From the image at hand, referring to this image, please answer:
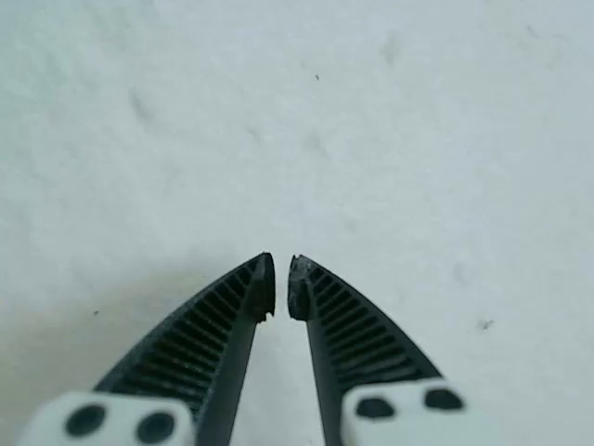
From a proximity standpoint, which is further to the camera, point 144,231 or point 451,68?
point 451,68

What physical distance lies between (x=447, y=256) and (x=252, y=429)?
0.096 meters

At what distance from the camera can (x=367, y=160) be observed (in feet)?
0.542

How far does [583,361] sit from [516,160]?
87 mm

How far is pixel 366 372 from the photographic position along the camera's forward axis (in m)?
0.088

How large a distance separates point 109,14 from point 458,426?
165mm

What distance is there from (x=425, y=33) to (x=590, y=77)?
85 mm

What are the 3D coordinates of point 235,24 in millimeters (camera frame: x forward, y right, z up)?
(163, -22, 74)

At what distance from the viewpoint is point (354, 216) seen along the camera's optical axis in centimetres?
16.0

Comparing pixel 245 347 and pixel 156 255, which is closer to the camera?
pixel 245 347

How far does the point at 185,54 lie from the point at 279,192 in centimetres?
6.2

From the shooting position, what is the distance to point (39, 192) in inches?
5.44

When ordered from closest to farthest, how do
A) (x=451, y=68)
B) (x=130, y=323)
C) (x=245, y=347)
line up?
(x=245, y=347), (x=130, y=323), (x=451, y=68)

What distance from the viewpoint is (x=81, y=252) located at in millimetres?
138

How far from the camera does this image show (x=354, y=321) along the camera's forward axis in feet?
0.334

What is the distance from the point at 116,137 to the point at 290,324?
0.293 ft

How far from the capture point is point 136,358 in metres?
0.090

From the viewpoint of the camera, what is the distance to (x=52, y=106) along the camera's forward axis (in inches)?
5.65

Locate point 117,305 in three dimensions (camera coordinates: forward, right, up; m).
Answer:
(0.137, -0.057, -0.029)

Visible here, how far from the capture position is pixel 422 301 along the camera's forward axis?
0.161 metres

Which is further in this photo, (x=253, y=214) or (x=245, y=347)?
(x=253, y=214)

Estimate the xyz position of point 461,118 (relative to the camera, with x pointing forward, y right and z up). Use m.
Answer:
(0.178, 0.071, 0.041)

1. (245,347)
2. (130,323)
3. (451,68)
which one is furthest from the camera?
(451,68)
